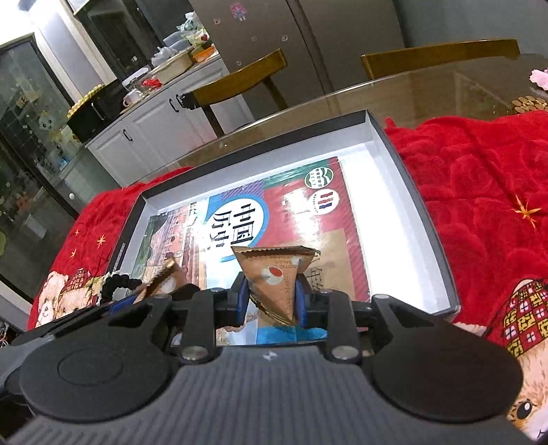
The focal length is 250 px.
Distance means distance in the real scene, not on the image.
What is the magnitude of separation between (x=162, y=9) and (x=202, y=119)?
3.414 feet

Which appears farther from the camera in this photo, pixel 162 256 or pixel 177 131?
pixel 177 131

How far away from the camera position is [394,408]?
0.119 ft

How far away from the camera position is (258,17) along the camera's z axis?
0.92m

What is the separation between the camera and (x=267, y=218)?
0.828 feet

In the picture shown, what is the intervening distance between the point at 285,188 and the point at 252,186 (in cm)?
4.4

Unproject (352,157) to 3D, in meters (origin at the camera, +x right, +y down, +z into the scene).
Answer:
(0.082, -0.068, 0.256)

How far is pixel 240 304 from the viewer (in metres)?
0.10

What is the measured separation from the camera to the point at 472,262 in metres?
0.14

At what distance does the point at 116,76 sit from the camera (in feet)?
5.50

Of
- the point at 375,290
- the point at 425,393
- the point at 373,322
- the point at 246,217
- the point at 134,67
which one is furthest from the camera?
the point at 134,67

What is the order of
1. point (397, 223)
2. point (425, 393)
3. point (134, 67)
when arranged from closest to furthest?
point (425, 393)
point (397, 223)
point (134, 67)

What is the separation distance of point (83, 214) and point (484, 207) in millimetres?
754

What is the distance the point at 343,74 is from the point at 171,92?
43.58 inches

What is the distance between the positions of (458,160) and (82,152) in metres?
2.55

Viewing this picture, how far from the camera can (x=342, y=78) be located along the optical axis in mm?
1154

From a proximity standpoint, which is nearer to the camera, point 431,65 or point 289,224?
point 289,224

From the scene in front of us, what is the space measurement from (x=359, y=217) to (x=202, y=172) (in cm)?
20.4

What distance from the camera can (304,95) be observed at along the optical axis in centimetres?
122.6

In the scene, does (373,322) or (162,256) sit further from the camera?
(162,256)

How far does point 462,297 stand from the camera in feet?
0.44

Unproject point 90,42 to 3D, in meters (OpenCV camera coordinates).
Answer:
(-1.574, -1.534, 1.359)

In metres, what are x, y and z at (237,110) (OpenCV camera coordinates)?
(-0.244, -0.762, 1.623)
